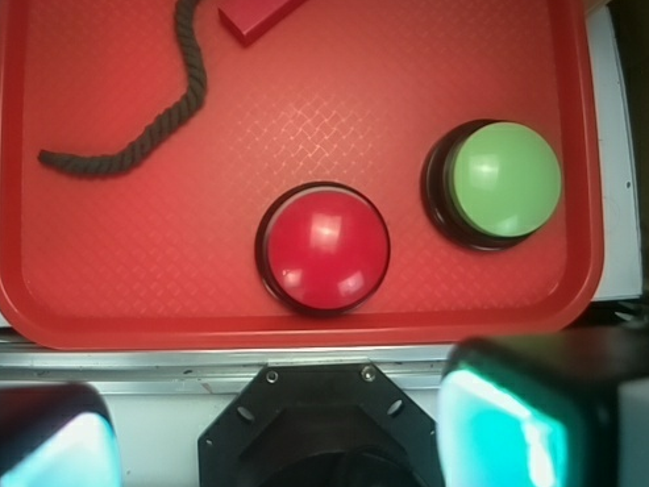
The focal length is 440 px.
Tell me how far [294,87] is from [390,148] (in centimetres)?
7.8

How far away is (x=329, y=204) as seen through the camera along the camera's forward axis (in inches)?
10.51

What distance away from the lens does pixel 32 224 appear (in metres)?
0.273

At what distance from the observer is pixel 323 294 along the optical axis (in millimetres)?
268

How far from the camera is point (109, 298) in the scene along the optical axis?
0.278 meters

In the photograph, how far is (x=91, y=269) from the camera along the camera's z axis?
277 mm

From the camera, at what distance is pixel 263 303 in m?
0.290

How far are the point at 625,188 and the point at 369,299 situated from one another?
21.2cm

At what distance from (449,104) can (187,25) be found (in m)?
0.190

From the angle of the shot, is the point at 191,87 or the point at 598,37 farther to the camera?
the point at 598,37

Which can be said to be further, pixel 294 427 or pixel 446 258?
pixel 446 258

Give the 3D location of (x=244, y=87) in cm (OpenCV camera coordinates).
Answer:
(-5.5, -10.7, 29.5)

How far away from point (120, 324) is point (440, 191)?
0.227 meters

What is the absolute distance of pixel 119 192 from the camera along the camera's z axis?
282 mm

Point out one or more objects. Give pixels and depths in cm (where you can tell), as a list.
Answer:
- rope (195,84)
- red button (321,246): 26.4 cm
- green button (502,178): 27.4 cm

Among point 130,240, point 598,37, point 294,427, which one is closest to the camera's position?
point 294,427

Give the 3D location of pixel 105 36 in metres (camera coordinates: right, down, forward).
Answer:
(-0.152, -0.146, 0.286)

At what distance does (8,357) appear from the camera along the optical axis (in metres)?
0.265
